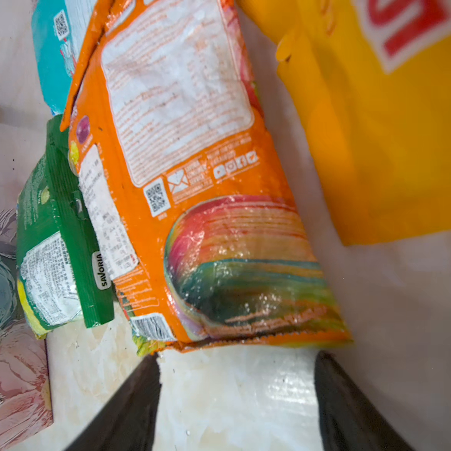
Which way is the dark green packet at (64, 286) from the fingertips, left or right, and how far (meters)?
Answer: Left by 0.110 m
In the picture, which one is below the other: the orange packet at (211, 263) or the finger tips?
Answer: The finger tips
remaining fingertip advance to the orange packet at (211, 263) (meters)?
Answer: 0.016 m
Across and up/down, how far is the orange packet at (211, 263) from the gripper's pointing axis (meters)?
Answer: Left by 0.008 m; up by 0.031 m
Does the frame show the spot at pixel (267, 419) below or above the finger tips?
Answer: Below
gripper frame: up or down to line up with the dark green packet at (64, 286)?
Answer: Down
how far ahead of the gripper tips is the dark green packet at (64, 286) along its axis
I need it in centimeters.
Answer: 7.3 cm
